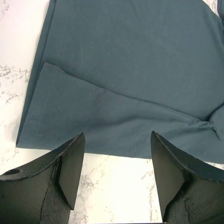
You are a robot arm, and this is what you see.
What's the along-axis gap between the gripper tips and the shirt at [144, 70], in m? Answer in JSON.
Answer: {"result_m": 0.21}
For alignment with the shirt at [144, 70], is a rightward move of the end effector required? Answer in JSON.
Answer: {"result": true}
